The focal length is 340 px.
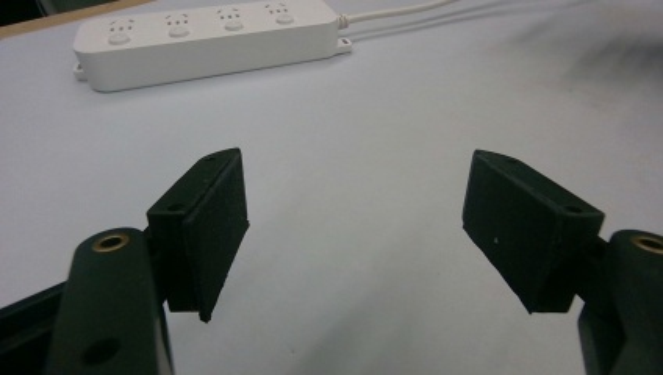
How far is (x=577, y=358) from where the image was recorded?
0.13m

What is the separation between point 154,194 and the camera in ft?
0.61

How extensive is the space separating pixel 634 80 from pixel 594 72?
28mm

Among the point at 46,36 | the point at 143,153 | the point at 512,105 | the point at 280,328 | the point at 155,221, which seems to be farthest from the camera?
the point at 46,36

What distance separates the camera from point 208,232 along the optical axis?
81mm

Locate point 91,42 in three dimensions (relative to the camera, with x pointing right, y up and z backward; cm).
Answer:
(-17.3, 10.5, -24.4)

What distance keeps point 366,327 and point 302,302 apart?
0.03 metres

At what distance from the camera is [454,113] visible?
9.56 inches

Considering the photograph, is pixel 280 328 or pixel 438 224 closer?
pixel 280 328

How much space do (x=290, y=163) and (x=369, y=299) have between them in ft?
0.31

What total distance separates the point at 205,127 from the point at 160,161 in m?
0.04

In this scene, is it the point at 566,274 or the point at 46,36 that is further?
the point at 46,36

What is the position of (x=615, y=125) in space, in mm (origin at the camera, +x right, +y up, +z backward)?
(199, 43, -233)

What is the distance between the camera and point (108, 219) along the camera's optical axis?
17.2 cm

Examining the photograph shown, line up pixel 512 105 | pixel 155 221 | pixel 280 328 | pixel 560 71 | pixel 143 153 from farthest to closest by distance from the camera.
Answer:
pixel 560 71, pixel 512 105, pixel 143 153, pixel 280 328, pixel 155 221

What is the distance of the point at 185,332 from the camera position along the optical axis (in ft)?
0.43

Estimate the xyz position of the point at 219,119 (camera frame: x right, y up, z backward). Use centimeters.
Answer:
(-7.7, 4.7, -23.6)

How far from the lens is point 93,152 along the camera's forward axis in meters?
0.21

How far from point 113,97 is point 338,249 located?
0.22m

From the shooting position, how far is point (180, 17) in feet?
0.92

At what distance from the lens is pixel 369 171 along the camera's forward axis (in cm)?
20.0

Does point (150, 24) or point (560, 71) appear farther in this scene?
point (560, 71)

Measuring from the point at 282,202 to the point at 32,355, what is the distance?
0.13 meters
